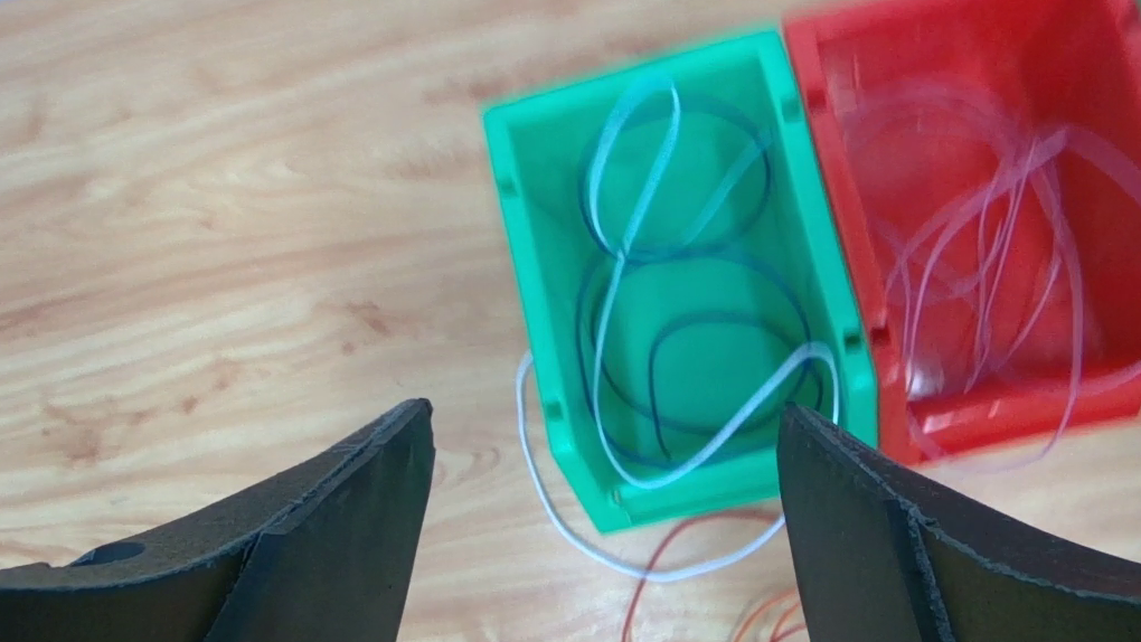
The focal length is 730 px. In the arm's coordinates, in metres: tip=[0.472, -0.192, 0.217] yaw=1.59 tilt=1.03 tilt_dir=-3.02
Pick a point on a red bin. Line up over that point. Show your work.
Red bin: pixel (1043, 413)
Where the gripper would land: (678, 431)
Gap right in the image: about 0.143 m
Gap up in the image: about 0.006 m
Image right, in the arm's axes = (cos(yaw), sin(yaw)) = (cos(1.59), sin(1.59)) = (-0.019, 1.000)
Image up, in the arm's axes = (-sin(yaw), cos(yaw)) = (-1.000, -0.019)
Move = gap right * image right + gap up * image up = 0.143 * (-0.019, 1.000) + 0.006 * (-1.000, -0.019) = (-0.009, 0.143) m
New position = tip + move = (0.472, -0.192) + (-0.009, 0.143) = (0.463, -0.049) m
Distance to move = sqrt((-0.009)^2 + 0.143^2) = 0.143 m
Lined up before the move (within 0.02 m)? 0.143 >= 0.02, so no
